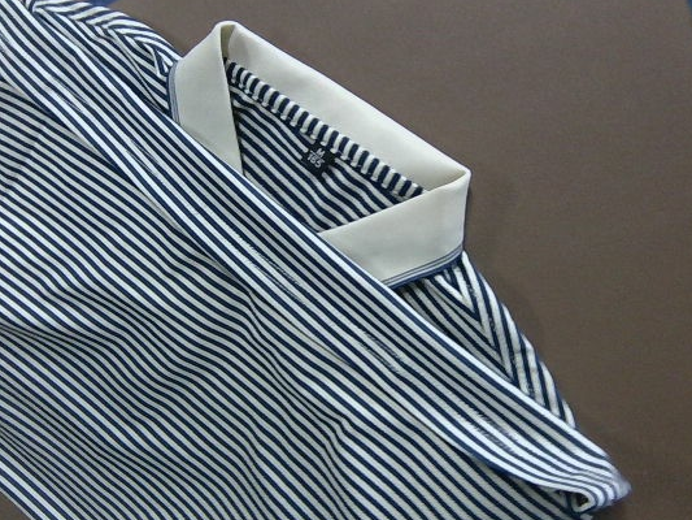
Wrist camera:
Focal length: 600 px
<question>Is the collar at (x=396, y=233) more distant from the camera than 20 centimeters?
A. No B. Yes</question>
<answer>B</answer>
